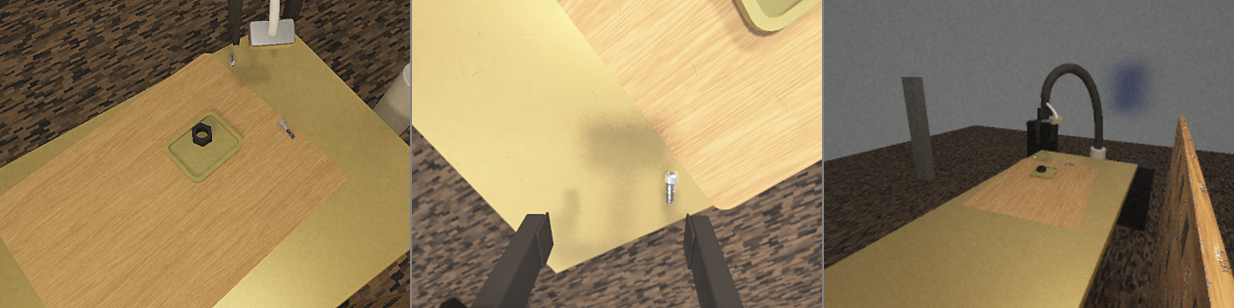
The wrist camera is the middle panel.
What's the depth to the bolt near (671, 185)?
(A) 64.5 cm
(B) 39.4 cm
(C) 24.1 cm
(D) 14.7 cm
C

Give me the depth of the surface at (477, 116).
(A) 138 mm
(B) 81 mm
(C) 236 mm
C

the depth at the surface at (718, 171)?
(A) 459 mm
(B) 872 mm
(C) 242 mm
C

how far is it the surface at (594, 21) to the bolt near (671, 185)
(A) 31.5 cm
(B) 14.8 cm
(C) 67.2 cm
B

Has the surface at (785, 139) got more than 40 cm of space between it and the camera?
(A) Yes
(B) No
B

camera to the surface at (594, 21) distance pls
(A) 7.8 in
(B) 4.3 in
A

